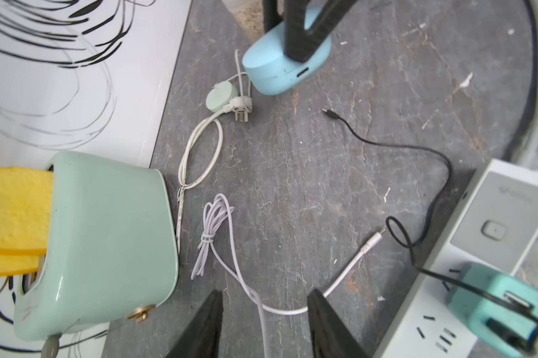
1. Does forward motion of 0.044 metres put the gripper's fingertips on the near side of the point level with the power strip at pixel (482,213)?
yes
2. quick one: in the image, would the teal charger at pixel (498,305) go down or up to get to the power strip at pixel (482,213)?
up
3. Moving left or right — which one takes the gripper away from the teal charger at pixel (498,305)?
left
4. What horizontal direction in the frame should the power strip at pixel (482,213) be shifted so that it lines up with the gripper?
left
